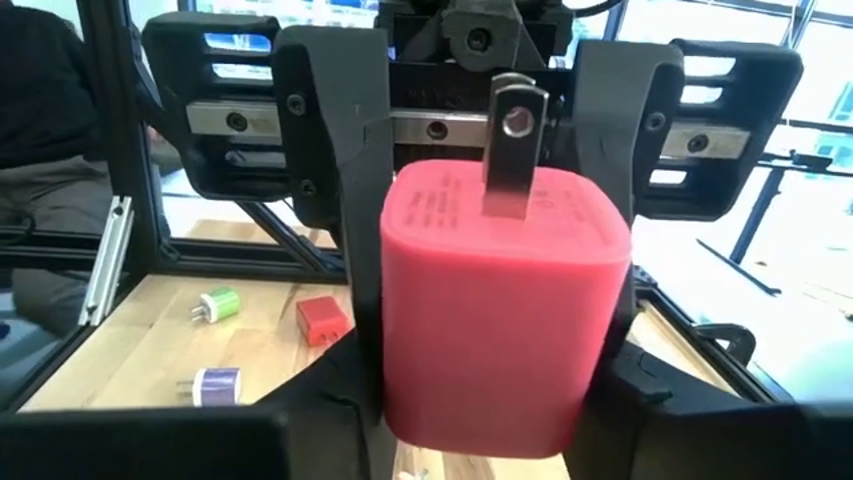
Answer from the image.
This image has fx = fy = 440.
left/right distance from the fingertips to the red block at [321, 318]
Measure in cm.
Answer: left by 14.0cm
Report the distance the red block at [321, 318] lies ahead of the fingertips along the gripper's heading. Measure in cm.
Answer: roughly 33.0cm
